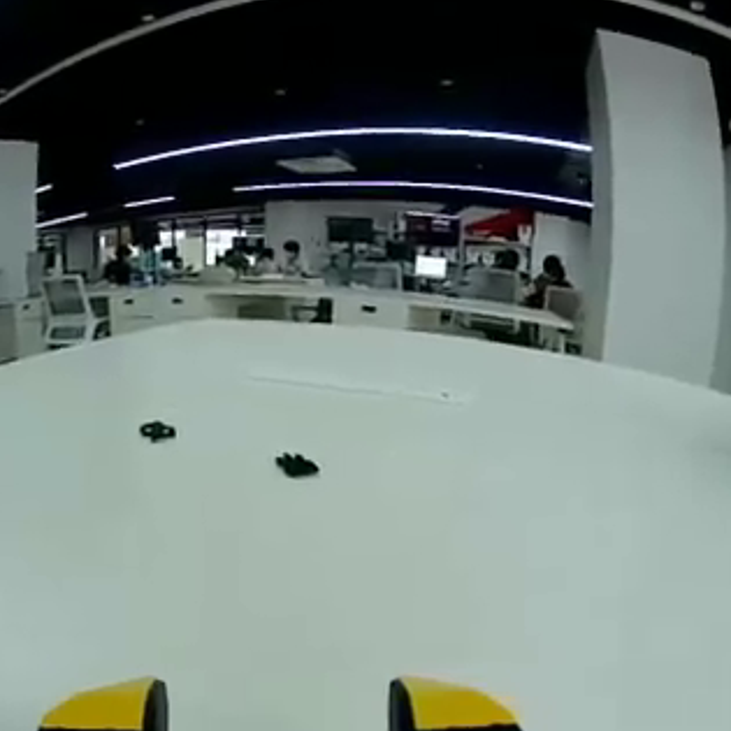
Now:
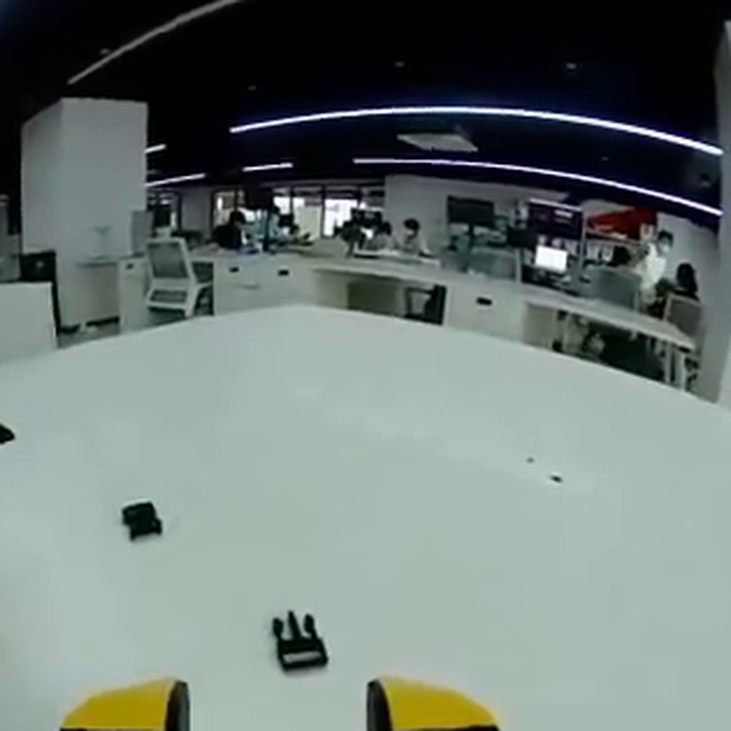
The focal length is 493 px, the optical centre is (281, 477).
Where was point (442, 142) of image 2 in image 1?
[320, 165]
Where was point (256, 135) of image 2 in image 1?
[140, 170]
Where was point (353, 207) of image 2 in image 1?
[234, 236]
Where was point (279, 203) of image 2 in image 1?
[162, 236]
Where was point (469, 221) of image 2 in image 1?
[349, 239]
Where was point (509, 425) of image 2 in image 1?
[404, 373]
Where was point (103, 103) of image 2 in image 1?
out of view
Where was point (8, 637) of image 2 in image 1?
[83, 495]
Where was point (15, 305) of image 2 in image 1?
out of view
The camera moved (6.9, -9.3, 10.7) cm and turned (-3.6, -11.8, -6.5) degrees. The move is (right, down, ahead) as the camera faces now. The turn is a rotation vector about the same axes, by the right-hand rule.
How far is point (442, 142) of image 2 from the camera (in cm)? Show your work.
Match in image 1: (320, 165)
Lens distortion: too large to triangulate
Estimated depth ≈ 444.7 cm
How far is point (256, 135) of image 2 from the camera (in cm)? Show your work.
Match in image 1: (140, 170)
Lens distortion: too large to triangulate
Estimated depth ≈ 491.1 cm
